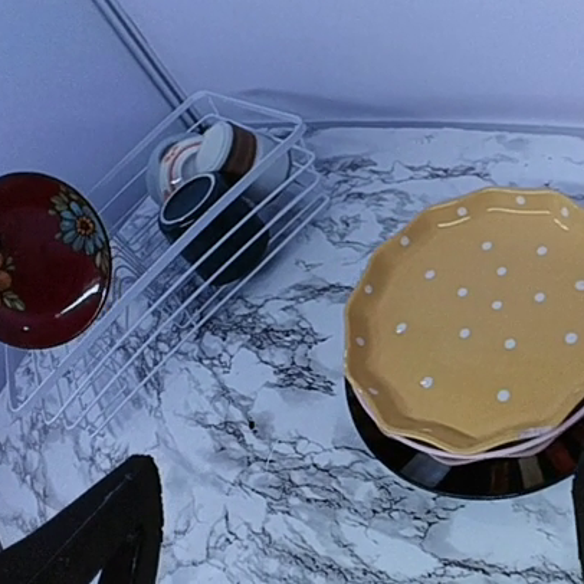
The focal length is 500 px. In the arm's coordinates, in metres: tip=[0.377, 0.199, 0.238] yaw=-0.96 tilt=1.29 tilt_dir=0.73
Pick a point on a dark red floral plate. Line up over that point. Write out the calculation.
Dark red floral plate: at (36, 295)
Where the gripper would land: (515, 572)
Gap right in the picture ≈ -0.347 m
Gap up in the picture ≈ 0.205 m
Picture right, in the arm's axes = (cos(yaw), sin(yaw)) = (cos(-0.96), sin(-0.96)) = (0.574, -0.819)
Picture up, in the arm's axes = (-sin(yaw), cos(yaw)) = (0.819, 0.574)
Move = gap right × picture right + gap up × picture up = -0.347 × (0.574, -0.819) + 0.205 × (0.819, 0.574) = (-0.031, 0.402) m
Target = tip + move = (0.377, 0.199) + (-0.031, 0.402) = (0.346, 0.601) m
Distance to move = √((-0.031)² + 0.402²) = 0.403 m
Lined up before the move (within 0.02 m)? 0.403 ≥ 0.02, so no
